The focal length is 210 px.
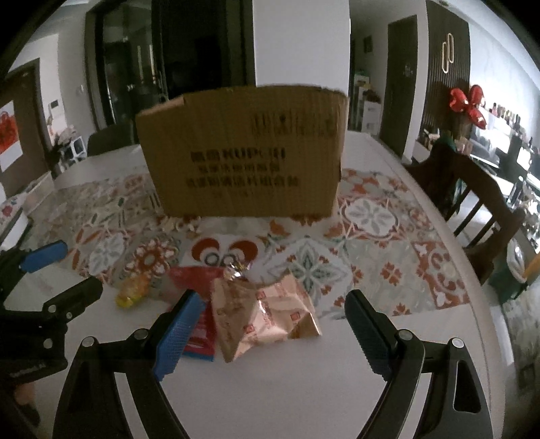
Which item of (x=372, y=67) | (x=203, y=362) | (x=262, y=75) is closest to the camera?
(x=203, y=362)

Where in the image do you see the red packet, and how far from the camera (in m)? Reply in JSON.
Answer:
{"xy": [206, 325], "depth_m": 0.145}

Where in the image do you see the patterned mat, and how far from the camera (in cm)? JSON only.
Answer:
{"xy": [371, 243], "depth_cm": 22.3}

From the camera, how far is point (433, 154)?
42.9 cm

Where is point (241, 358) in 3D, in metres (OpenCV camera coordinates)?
(-0.025, 0.098, 0.139)

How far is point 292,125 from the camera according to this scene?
17.6 centimetres

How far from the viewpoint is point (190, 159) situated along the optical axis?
0.674ft

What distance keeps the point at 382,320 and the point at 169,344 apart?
91 mm

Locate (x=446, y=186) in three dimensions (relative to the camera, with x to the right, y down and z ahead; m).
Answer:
(0.474, -0.126, 0.415)

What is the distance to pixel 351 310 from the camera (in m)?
0.097

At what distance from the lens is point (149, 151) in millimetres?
196

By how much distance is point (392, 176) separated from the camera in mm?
345

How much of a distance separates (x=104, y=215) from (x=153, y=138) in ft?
0.721

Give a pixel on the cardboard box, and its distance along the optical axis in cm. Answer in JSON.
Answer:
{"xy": [242, 152], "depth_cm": 19.8}

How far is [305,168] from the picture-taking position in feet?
0.685

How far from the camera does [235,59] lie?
103.6cm

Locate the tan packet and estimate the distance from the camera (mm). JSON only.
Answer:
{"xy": [267, 310], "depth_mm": 135}

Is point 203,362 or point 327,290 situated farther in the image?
point 327,290

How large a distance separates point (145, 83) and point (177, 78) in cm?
29.5

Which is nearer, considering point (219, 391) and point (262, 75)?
point (219, 391)

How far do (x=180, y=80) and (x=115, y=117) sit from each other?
2.514 feet
